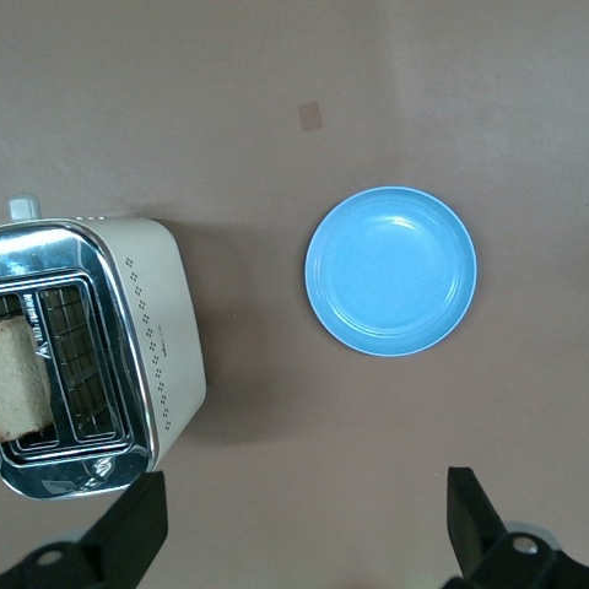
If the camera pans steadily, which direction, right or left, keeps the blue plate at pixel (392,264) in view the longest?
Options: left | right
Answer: right
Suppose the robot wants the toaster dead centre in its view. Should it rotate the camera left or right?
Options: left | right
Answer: left
